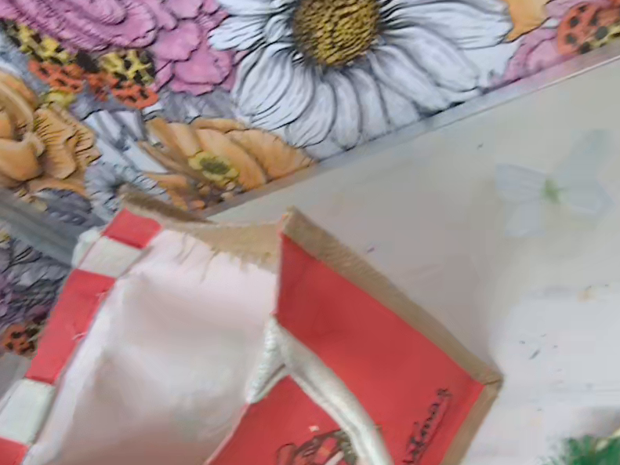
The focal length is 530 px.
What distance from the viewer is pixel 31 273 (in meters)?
0.944

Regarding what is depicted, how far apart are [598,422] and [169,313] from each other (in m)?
0.330

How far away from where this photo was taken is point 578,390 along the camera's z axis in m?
0.343

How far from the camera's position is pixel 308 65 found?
0.618 metres

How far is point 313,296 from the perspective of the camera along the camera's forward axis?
0.268 metres

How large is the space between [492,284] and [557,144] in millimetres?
134

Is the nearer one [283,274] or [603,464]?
[283,274]

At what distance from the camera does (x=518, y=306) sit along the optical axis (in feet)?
1.338

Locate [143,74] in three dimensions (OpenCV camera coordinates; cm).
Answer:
(-18.0, -16.2, 68.2)

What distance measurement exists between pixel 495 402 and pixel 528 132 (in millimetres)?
244

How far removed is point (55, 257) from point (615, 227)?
2.866 feet

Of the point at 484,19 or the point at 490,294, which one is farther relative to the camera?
the point at 484,19

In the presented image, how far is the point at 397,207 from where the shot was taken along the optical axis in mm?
556

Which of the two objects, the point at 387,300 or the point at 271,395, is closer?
the point at 271,395

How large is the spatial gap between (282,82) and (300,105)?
3.5cm

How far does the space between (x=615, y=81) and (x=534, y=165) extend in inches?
3.80

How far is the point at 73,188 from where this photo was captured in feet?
2.958

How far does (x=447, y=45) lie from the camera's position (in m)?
0.560

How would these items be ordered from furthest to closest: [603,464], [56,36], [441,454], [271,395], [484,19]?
[56,36], [484,19], [441,454], [603,464], [271,395]

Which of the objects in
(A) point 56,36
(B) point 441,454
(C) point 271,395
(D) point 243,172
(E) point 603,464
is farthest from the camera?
(D) point 243,172

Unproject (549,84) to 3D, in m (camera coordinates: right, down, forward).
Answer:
(0.232, -0.132, 0.498)

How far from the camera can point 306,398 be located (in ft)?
0.859

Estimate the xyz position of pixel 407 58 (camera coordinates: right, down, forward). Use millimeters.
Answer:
(109, -169, 582)
